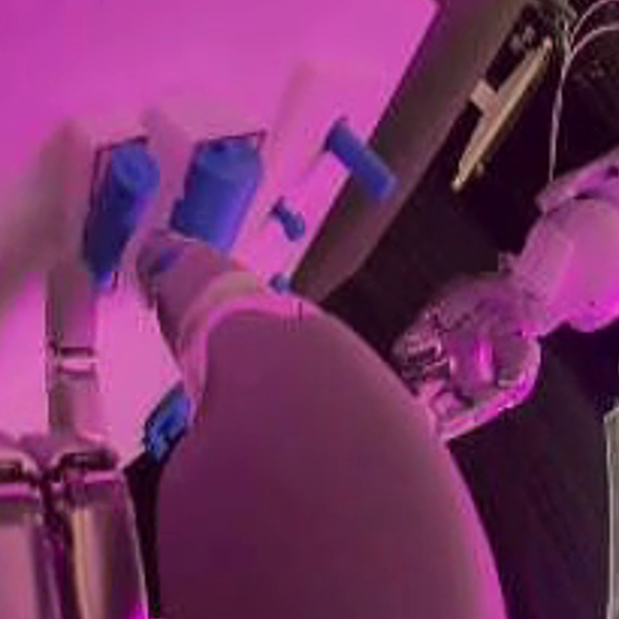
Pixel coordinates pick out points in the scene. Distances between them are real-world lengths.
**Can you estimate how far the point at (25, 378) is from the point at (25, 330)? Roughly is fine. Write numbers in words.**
Three centimetres

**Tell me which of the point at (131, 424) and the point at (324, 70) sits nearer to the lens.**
The point at (324, 70)

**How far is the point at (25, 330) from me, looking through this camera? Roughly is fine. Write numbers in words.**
Thirteen centimetres

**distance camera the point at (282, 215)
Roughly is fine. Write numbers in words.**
Twenty-four centimetres

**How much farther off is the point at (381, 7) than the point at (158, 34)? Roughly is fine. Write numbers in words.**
Eleven centimetres

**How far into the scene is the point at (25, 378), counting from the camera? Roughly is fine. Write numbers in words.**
Fourteen centimetres

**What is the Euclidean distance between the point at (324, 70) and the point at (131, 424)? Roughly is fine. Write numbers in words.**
Twenty-five centimetres

